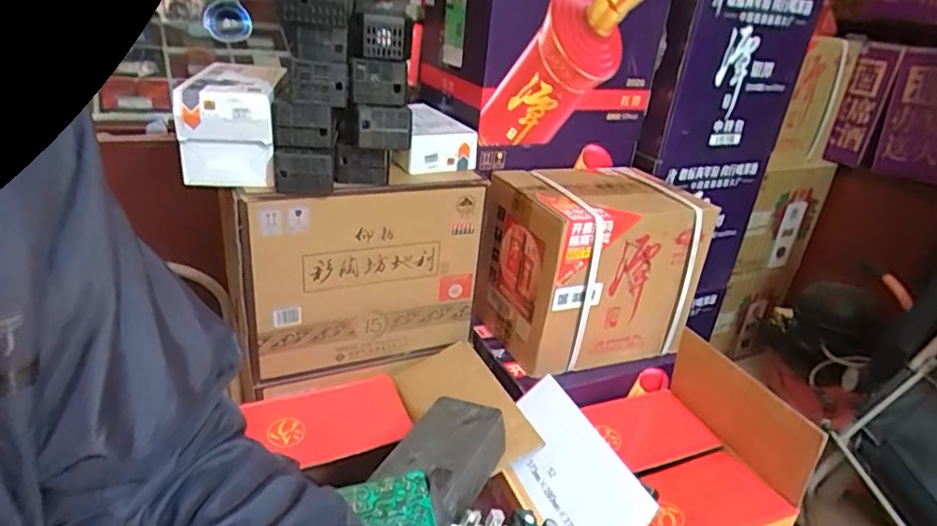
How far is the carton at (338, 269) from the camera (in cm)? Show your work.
Endpoints: (226, 269), (476, 269)
True size ≈ 40.0 cm
Apparent size = 476 − 226 = 250 px
Focal length ≈ 580 px
Distance from the camera = focal length × true size / apparent size = 580 × 40.0 / 250 = 92.8 cm
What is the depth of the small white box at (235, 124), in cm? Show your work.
Endpoints: (228, 62), (228, 188)
True size ≈ 17.8 cm
Apparent size = 188 − 62 = 126 px
Distance from the camera = focal length × true size / apparent size = 580 × 17.8 / 126 = 81.9 cm
